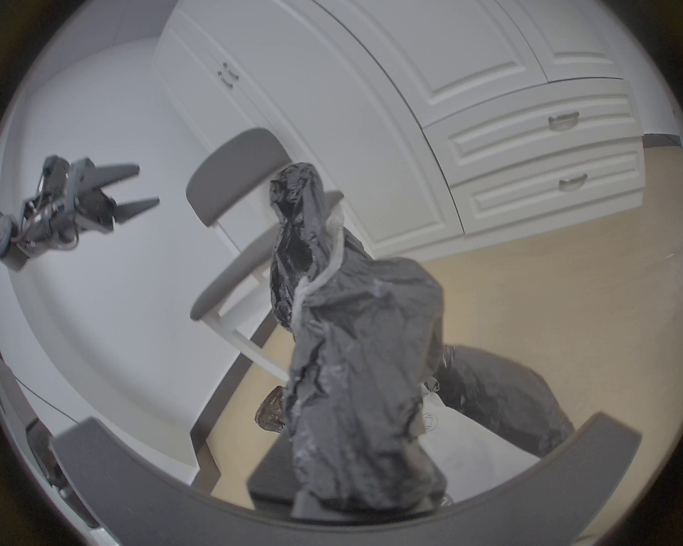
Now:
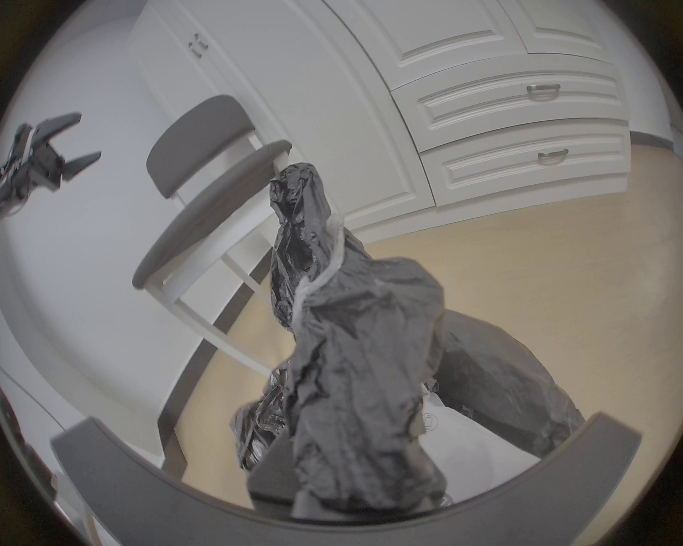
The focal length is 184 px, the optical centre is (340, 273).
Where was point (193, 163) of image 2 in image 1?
[235, 194]
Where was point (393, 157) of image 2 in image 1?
[425, 190]
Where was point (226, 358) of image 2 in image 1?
[261, 371]
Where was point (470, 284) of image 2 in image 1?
[497, 311]
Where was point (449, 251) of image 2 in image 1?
[477, 277]
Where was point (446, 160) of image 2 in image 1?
[474, 192]
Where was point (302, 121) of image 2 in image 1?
[338, 155]
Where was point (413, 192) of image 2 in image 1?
[443, 222]
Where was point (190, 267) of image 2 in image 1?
[251, 302]
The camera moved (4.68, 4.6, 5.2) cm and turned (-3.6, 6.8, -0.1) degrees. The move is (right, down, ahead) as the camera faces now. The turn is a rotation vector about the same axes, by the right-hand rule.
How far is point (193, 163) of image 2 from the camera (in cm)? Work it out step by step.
Same point in image 1: (235, 194)
Lens distortion: too large to triangulate
Estimated depth ~ 43.2 cm
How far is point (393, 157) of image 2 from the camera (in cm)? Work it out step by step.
Same point in image 1: (425, 190)
Lens distortion: too large to triangulate
Estimated depth ~ 47.6 cm
